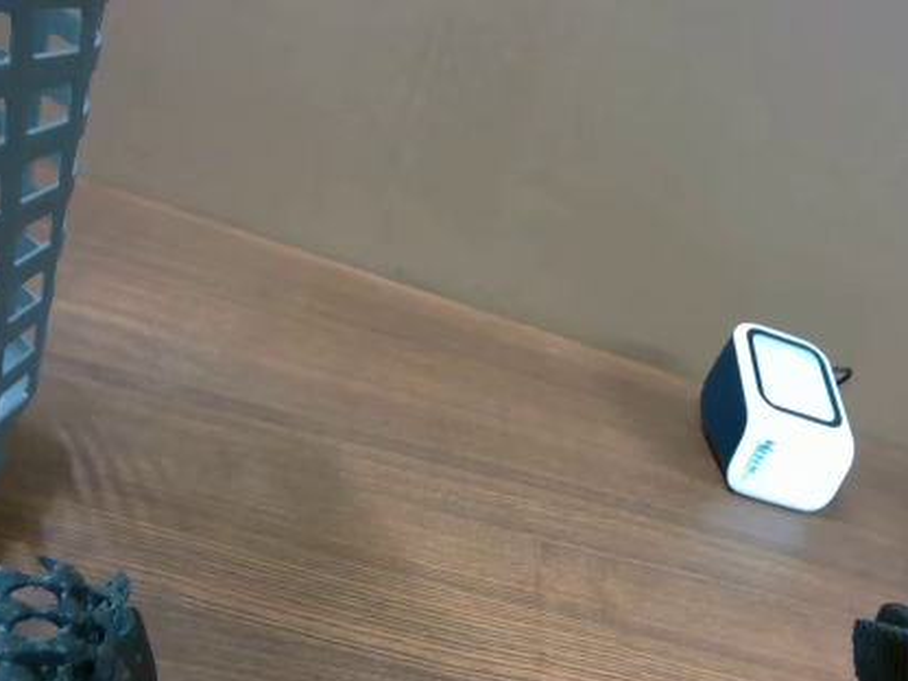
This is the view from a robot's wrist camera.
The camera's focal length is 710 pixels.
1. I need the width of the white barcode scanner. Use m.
It measures about 0.114 m.
